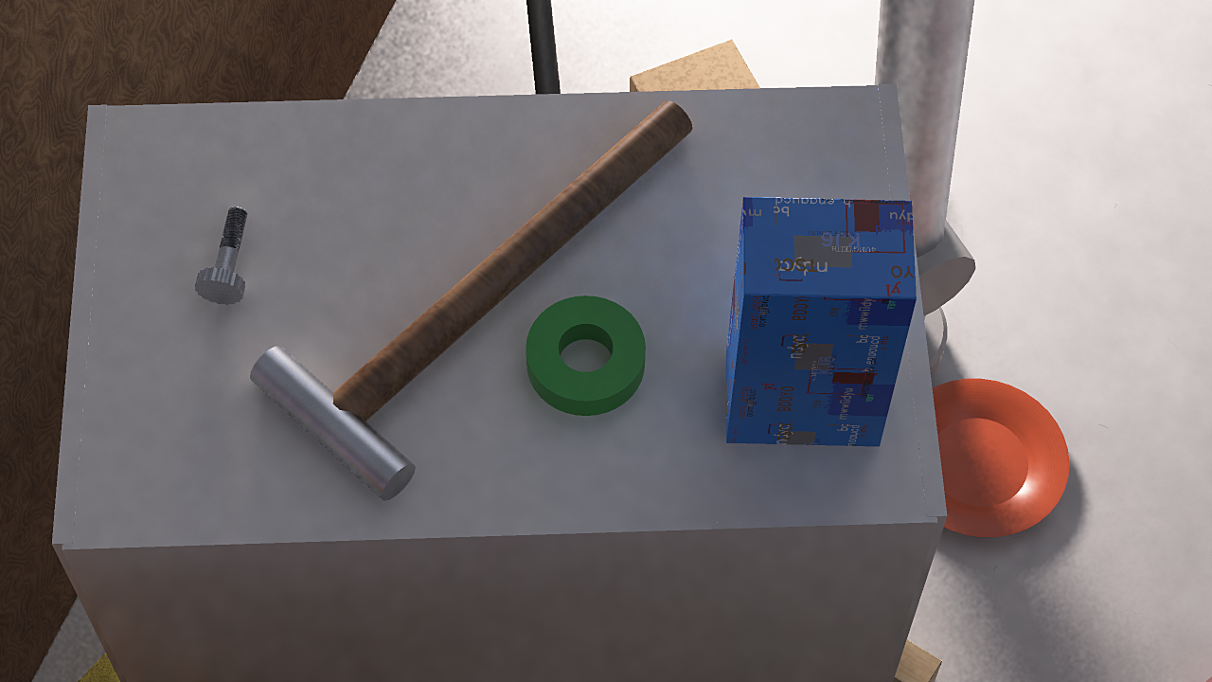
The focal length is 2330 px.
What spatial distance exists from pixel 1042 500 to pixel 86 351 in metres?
0.904

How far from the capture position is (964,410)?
6.600 ft

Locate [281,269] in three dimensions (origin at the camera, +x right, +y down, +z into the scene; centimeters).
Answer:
(-19.5, -4.3, 140.6)

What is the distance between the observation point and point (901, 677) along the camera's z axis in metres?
1.858

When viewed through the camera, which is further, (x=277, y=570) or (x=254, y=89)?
(x=254, y=89)

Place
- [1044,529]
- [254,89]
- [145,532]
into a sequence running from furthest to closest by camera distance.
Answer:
[254,89]
[1044,529]
[145,532]

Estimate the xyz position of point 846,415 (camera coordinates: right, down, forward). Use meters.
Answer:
(0.136, 0.042, 1.317)

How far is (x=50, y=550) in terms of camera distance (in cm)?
212.7

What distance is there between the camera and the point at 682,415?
1.360m

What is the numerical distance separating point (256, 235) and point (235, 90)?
80.4 centimetres

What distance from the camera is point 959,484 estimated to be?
1.982 meters

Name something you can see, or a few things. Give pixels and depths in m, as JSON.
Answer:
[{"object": "hammer", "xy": [455, 314], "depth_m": 1.364}, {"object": "bolt", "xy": [222, 274], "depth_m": 1.372}]

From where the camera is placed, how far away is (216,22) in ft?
6.856

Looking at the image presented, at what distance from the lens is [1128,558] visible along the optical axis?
6.413 feet

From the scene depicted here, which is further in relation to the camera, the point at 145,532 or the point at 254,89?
the point at 254,89

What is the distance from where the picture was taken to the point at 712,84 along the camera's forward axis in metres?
2.152

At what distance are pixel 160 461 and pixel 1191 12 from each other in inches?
49.64

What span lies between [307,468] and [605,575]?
18.7 centimetres
